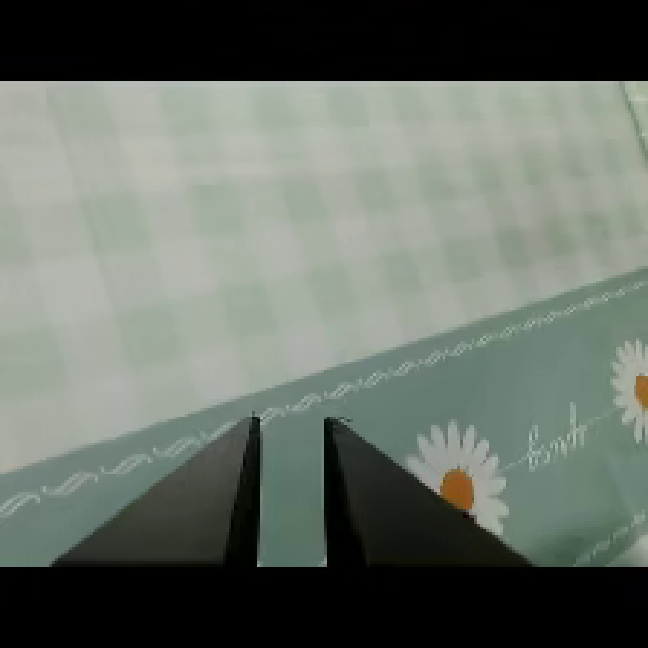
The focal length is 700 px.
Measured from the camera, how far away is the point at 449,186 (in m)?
0.637

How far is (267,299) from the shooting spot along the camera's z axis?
50.3cm

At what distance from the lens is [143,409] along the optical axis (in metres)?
0.435

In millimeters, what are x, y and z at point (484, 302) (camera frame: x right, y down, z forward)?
(165, -30, 630)

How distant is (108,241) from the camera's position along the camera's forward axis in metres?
0.445

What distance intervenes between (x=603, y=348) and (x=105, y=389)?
0.520 m

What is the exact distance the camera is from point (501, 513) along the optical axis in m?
0.587

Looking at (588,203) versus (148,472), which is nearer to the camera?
(148,472)

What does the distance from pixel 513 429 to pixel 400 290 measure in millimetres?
165

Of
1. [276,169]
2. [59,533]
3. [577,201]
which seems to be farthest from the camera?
[577,201]

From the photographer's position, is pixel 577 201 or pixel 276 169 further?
pixel 577 201

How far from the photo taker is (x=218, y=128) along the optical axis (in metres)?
0.510

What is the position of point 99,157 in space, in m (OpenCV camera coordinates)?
(-0.132, -0.116, 0.454)

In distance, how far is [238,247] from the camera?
0.499 metres

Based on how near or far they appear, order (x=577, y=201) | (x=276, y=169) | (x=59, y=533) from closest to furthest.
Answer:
(x=59, y=533), (x=276, y=169), (x=577, y=201)

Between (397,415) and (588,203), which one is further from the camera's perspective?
(588,203)

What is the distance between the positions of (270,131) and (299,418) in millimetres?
221

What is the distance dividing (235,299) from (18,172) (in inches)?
6.31

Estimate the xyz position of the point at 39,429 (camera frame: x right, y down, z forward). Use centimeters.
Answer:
(-15.1, 5.4, 39.9)

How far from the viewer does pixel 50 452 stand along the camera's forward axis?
400mm

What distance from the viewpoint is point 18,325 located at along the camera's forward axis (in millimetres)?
404

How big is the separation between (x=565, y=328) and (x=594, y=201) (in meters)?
0.171

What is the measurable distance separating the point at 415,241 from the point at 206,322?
0.216 metres
